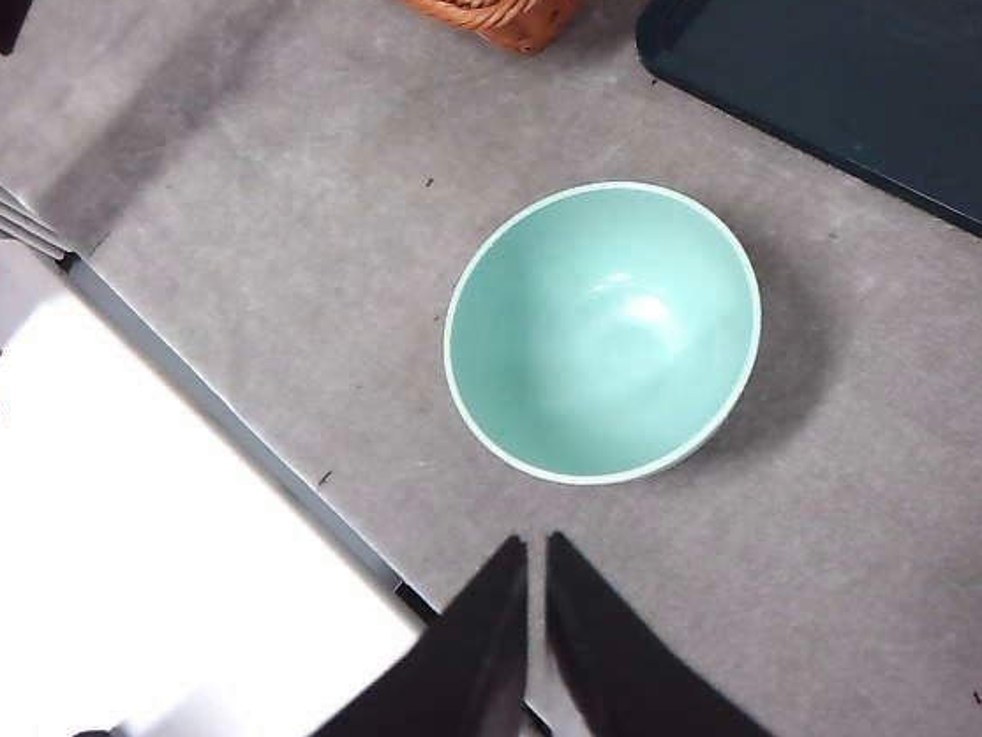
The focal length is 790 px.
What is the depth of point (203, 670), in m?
0.36
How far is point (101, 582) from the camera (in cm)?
39.3
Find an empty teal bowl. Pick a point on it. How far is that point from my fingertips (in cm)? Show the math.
Where the fingertips would meet: at (538, 560), depth ≈ 12.3 cm
Empty teal bowl: at (602, 330), depth ≈ 34.6 cm
Ahead = object depth − fingertip depth = 34.6 − 12.3 = 22.3 cm
Right of the fingertips ≈ 2.9 cm
Down from the fingertips ≈ -4.7 cm
Total distance = √(ahead² + right² + down²) = √(22.3² + 2.9² + (-4.7)²) = 23.0 cm
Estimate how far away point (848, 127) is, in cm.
34.5
